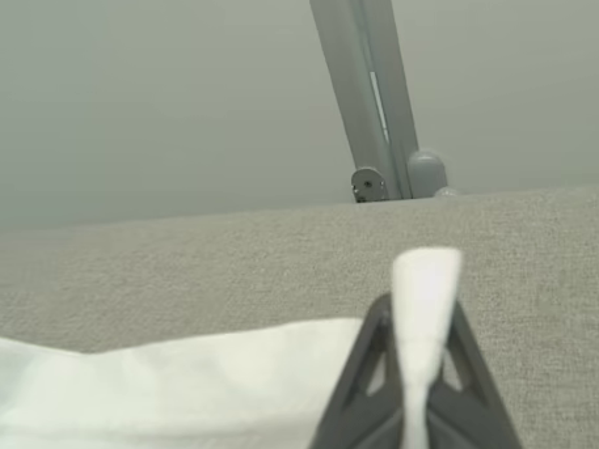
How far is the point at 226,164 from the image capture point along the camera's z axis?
2.273 ft

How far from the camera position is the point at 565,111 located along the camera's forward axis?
1.820 feet

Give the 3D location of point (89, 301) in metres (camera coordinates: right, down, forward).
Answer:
(-0.105, 0.040, 0.341)

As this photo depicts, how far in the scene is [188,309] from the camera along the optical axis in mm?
310

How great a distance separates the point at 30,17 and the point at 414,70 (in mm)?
369

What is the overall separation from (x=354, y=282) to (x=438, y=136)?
35.2 centimetres

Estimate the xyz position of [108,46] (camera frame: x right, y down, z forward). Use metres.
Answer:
(-0.179, -0.168, 0.651)

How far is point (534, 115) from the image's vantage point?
567 millimetres

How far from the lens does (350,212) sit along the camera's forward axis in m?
0.353

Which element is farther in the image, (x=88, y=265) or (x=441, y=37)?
(x=441, y=37)

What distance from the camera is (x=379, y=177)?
0.652 metres

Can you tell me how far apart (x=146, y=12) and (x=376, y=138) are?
239mm

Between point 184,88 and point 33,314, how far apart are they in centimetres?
35.6

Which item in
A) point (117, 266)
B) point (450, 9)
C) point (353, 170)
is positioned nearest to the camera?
point (117, 266)

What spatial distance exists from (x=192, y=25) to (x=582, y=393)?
509 millimetres

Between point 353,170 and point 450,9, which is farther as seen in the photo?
point 353,170

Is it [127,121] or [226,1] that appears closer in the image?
[226,1]

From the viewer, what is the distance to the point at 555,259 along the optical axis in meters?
0.267

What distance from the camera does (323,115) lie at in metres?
0.630

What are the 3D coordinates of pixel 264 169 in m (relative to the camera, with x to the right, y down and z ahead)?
(-0.035, -0.056, 0.684)

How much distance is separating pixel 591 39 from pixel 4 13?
542mm

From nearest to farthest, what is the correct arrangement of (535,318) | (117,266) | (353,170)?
(535,318) < (117,266) < (353,170)

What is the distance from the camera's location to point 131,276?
1.151 ft
